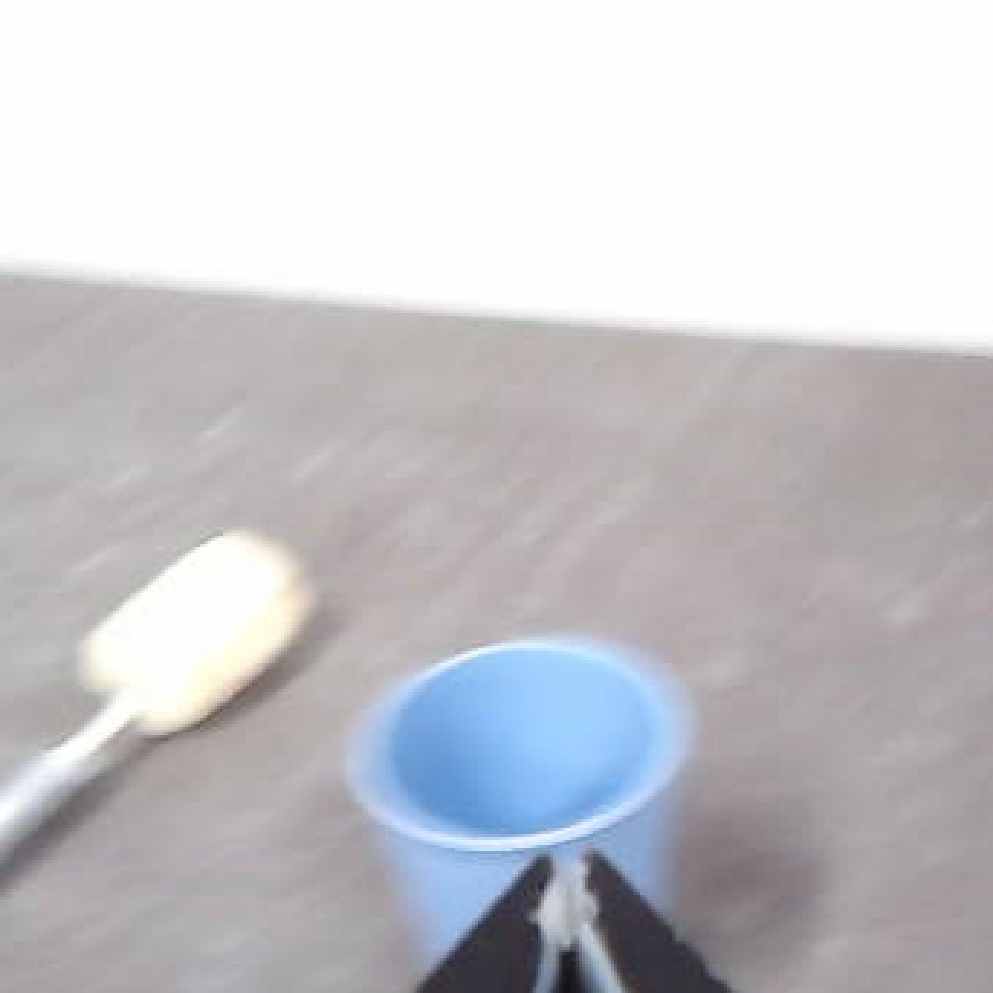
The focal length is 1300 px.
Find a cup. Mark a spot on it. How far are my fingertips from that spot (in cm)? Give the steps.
Where the fingertips would meet: pixel (569, 887), depth ≈ 13.4 cm
Cup: pixel (525, 748), depth ≈ 37.7 cm
Forward = object depth - fingertip depth = 37.7 - 13.4 = 24.3 cm
Right of the fingertips ≈ -1.3 cm
Down from the fingertips ≈ 0.7 cm
Straight-line distance = √(forward² + right² + down²) = √(24.3² + (-1.3)² + 0.7²) = 24.3 cm
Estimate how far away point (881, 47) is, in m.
0.666
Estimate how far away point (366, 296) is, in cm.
87.3
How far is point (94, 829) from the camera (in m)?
0.473
